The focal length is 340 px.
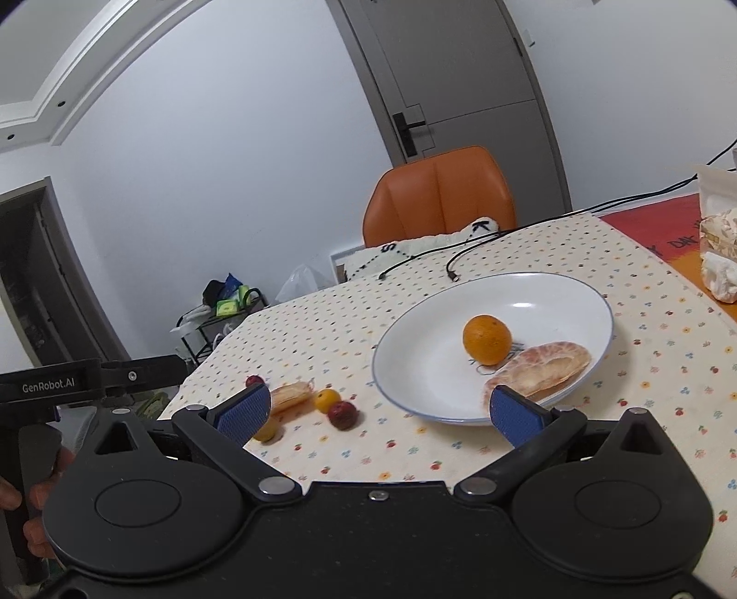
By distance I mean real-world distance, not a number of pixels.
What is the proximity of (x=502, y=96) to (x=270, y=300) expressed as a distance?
1.819 meters

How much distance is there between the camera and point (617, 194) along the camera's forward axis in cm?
111.1

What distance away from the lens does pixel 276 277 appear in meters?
2.054

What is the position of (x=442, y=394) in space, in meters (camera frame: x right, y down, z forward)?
(0.053, 0.076, 0.281)

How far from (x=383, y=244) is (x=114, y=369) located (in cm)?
94.9

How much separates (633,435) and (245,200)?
6.866ft

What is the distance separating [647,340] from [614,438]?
24.3 cm

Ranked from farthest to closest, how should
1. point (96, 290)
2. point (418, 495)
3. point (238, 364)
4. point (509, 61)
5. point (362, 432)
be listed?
point (96, 290) → point (509, 61) → point (238, 364) → point (362, 432) → point (418, 495)

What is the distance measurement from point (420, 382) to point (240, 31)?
2157mm

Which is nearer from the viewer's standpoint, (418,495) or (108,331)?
(418,495)

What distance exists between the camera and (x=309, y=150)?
1.716m

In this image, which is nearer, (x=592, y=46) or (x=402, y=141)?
(x=592, y=46)

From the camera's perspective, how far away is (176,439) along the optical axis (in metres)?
0.074

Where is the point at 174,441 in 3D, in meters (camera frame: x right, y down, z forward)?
(-0.054, 0.036, 0.074)

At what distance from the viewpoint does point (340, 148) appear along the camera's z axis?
5.571 ft

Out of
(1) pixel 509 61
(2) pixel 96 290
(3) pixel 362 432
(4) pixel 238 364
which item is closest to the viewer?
(3) pixel 362 432

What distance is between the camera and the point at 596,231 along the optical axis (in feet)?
1.508

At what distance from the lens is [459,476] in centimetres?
20.6

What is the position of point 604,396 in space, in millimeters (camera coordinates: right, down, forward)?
(167, 68, 210)

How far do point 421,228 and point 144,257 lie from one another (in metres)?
2.123

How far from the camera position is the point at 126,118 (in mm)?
1639

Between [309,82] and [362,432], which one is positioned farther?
[309,82]

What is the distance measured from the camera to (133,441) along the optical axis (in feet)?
0.204
